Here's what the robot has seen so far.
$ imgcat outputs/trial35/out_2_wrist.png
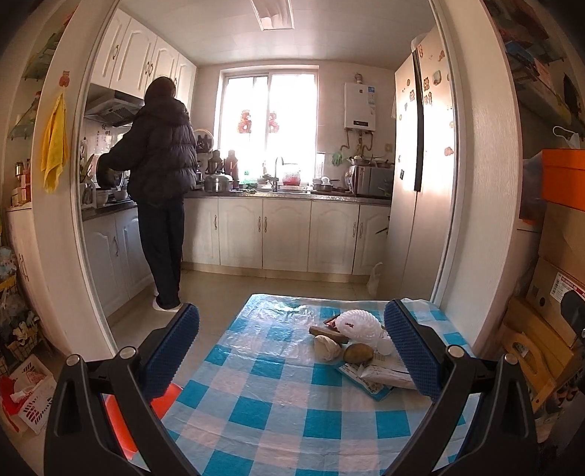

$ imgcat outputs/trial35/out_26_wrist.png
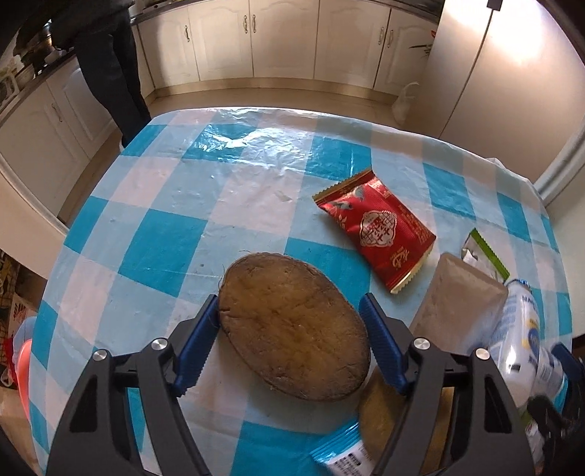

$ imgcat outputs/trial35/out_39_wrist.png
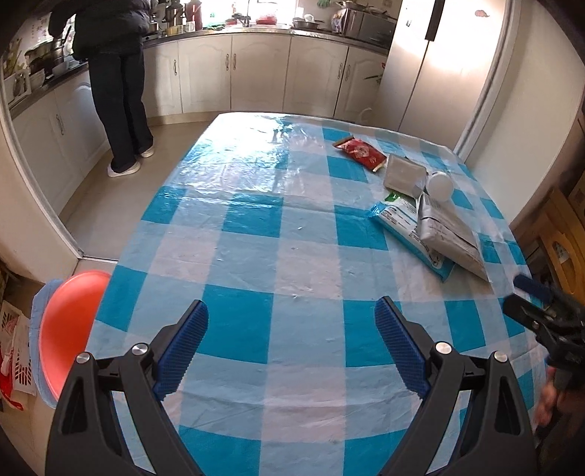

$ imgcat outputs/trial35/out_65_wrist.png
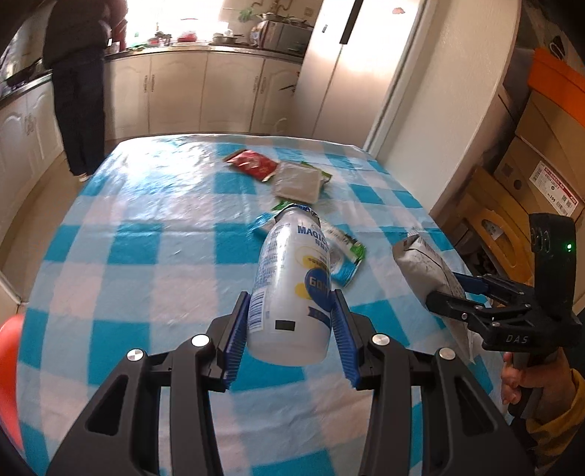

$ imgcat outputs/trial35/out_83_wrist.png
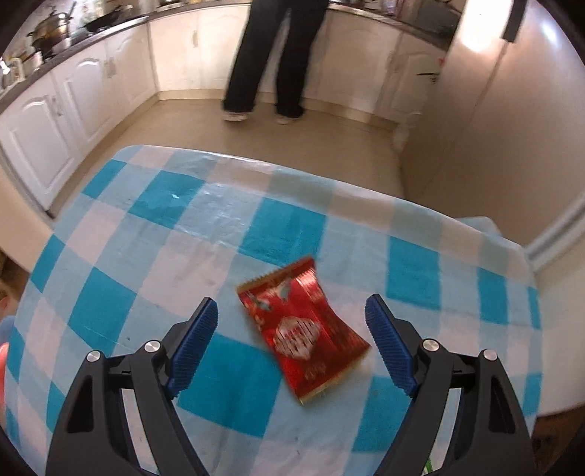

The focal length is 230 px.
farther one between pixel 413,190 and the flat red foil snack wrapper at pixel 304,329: Pixel 413,190.
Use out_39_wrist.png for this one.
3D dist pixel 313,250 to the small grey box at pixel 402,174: 0.2 m.
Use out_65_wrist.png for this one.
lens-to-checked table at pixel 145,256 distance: 0.2 m.
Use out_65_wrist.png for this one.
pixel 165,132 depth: 1.4 m.
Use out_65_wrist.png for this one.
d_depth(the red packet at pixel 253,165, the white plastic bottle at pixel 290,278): 0.2 m.
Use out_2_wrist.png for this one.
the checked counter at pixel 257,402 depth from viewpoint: 0.3 m.
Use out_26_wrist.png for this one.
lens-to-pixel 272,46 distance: 1.0 m.
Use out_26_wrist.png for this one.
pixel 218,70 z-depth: 1.2 m.
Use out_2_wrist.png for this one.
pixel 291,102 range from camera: 2.2 m.
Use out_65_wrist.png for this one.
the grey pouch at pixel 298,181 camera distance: 0.3 m.
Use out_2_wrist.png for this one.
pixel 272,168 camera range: 2.4 m.
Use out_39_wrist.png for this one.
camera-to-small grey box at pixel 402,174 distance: 0.3 m.
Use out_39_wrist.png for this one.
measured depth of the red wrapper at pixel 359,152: 0.3 m.
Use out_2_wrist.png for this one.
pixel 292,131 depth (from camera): 2.3 m.
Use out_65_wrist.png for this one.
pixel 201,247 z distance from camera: 0.2 m.
